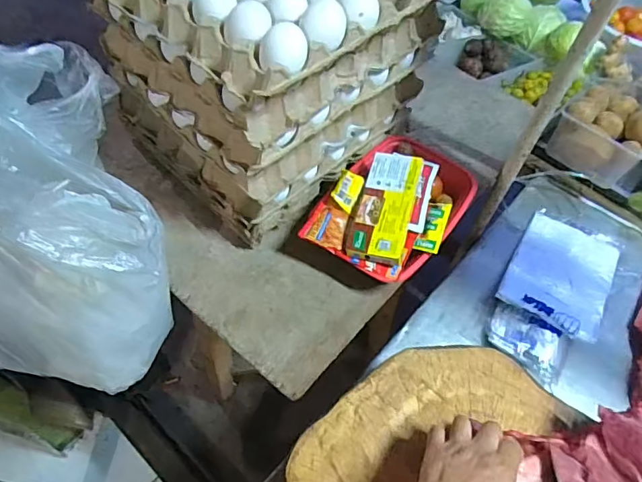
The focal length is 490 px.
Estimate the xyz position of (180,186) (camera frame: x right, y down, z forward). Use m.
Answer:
(-0.186, -0.072, 0.644)

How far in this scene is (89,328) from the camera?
47.9cm

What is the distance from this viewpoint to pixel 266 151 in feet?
1.585

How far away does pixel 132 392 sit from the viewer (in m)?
1.253

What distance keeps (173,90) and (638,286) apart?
2.462 ft

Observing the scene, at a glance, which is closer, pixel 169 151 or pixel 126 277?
pixel 126 277

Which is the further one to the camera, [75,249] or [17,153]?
[17,153]

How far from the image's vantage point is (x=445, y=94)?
2.597 ft

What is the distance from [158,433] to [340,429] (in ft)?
2.981

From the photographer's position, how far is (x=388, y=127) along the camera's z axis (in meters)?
0.659

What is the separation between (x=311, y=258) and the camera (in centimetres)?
61.0

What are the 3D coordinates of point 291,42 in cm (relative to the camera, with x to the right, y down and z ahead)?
(-2.6, -17.4, 42.8)

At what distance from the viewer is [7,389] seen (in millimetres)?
871

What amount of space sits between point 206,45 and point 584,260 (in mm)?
647

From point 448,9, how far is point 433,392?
872 mm

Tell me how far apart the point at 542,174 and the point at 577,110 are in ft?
0.438

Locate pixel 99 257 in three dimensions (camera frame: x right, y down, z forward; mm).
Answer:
(-199, 15, 439)

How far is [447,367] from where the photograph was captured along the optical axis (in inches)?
23.22

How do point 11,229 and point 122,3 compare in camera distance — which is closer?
point 11,229

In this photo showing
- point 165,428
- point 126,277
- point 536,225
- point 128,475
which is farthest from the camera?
point 165,428

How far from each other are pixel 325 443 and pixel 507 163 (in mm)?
453

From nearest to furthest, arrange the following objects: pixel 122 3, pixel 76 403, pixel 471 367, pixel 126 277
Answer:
pixel 126 277 → pixel 122 3 → pixel 471 367 → pixel 76 403

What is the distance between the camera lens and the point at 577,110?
808 millimetres
